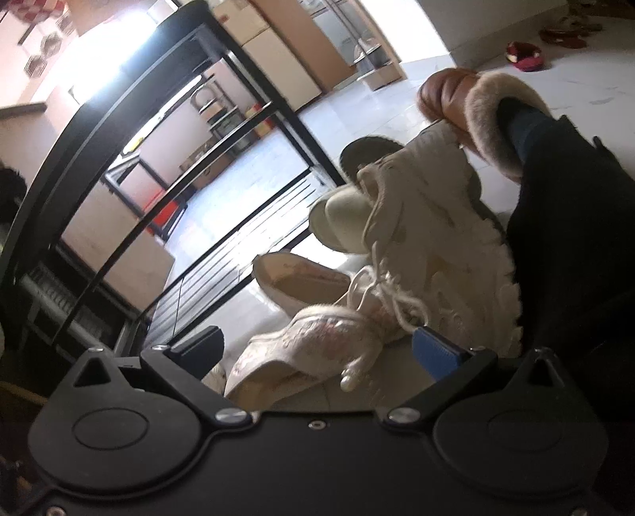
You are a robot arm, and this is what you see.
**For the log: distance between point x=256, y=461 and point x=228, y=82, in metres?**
I get 3.20 metres.

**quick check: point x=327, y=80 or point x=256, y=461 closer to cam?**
Point x=256, y=461, it seems.

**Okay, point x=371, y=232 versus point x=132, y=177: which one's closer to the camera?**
Looks like point x=371, y=232.

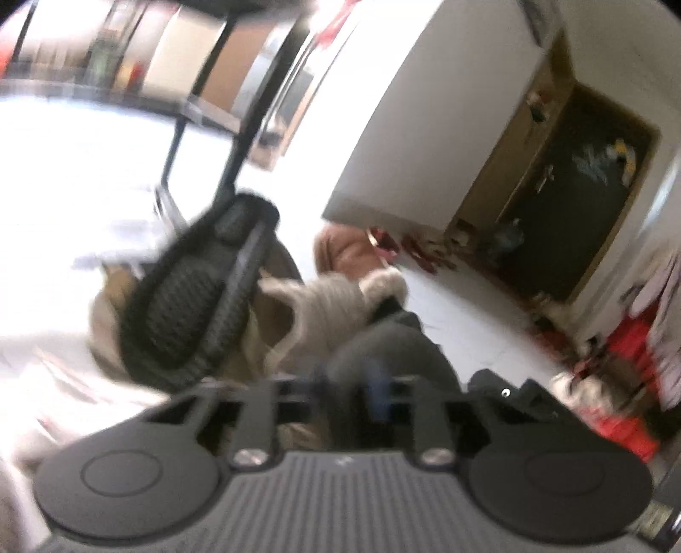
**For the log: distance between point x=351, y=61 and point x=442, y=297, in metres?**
I get 0.97 metres.

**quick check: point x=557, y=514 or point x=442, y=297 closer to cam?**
Point x=557, y=514, it seems.

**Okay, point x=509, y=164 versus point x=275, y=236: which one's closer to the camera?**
Looks like point x=275, y=236.

